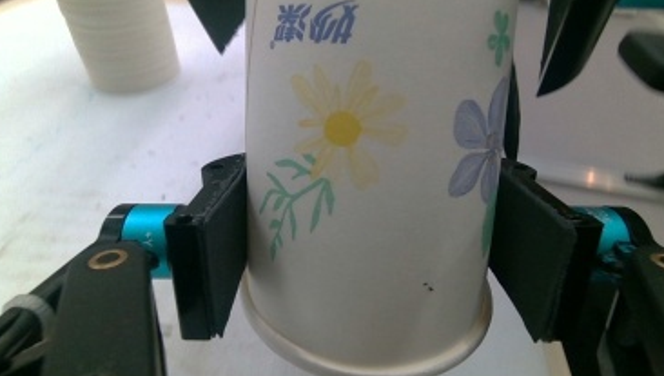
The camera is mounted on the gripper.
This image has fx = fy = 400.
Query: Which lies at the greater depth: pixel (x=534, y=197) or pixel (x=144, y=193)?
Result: pixel (x=144, y=193)
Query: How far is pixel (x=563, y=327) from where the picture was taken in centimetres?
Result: approx. 7.7 cm
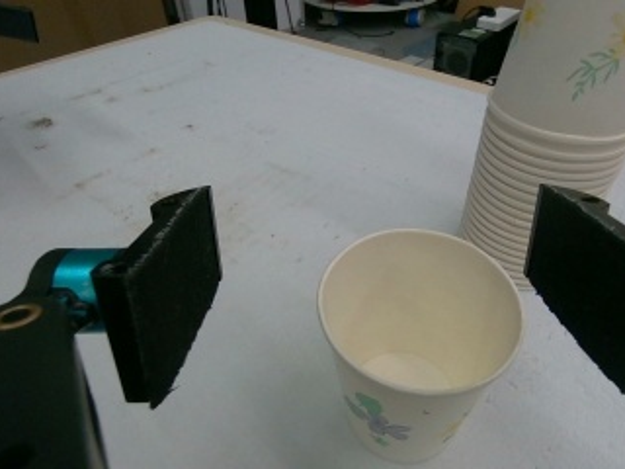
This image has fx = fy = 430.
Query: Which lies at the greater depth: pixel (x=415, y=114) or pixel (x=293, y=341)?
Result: pixel (x=415, y=114)
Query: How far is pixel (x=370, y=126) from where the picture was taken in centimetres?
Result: approx. 41.1 cm
